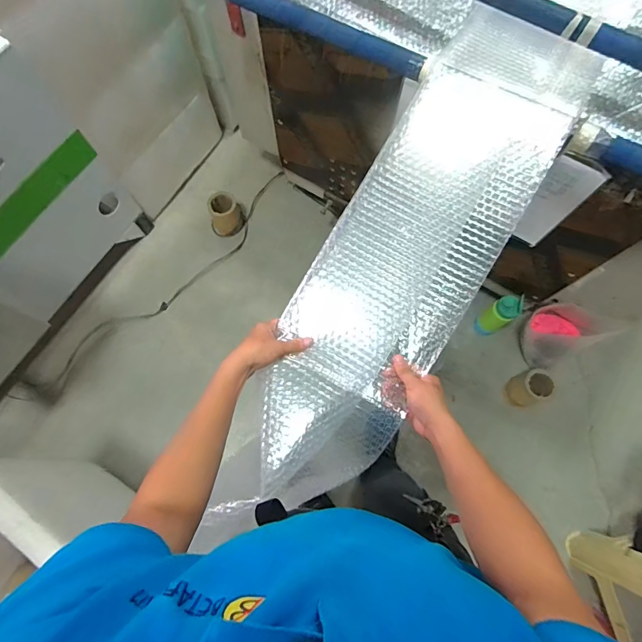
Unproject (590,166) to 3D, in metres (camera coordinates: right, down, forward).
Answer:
(0.497, -0.285, 0.746)

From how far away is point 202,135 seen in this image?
1507 mm

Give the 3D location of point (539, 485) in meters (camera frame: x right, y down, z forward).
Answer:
(0.714, 0.539, 1.319)

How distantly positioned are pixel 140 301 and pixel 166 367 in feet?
0.850

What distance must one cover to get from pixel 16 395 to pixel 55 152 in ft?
2.611

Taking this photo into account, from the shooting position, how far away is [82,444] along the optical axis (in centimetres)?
129.5

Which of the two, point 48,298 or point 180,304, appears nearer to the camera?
point 48,298

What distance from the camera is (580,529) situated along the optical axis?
1.242m

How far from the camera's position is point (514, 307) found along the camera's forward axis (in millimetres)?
1176

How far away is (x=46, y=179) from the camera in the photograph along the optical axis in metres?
1.063

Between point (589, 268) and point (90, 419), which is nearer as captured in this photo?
point (589, 268)

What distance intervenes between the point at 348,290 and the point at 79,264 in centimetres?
108.0

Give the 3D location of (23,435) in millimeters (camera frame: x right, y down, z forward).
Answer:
(-930, 357, 1262)

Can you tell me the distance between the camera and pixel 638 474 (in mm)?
1234

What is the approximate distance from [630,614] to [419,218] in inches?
54.26

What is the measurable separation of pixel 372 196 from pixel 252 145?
1.132 metres

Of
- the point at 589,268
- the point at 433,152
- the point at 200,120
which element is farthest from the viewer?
the point at 200,120

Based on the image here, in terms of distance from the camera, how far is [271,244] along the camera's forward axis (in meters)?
1.480

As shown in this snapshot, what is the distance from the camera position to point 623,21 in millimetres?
668

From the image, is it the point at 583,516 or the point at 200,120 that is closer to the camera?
the point at 583,516

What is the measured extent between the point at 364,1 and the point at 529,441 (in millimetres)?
1318

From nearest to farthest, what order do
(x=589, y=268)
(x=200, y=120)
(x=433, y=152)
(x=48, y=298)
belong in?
(x=433, y=152)
(x=589, y=268)
(x=48, y=298)
(x=200, y=120)

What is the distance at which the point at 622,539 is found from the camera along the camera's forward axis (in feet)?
3.673
